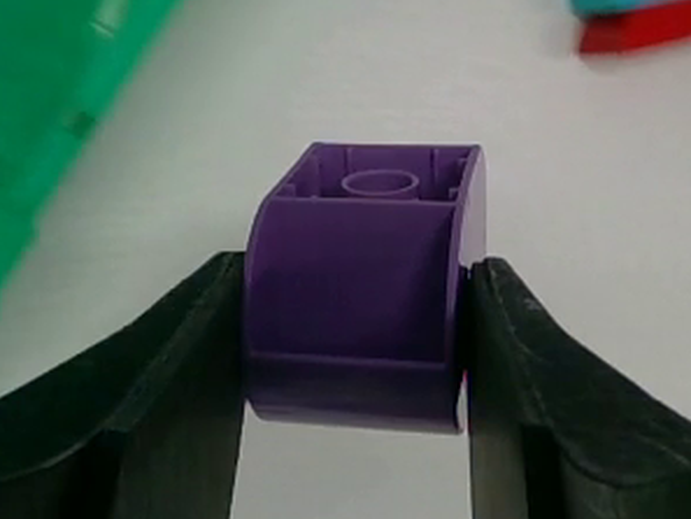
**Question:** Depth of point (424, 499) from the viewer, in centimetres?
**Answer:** ~39.3cm

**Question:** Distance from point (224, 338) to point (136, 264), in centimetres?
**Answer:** ~21.8cm

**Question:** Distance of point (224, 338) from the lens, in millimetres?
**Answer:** ~123mm

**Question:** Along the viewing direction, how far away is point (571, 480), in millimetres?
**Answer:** ~63mm

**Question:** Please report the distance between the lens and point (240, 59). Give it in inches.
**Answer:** ~13.0in

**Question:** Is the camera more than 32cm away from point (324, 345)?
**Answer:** no

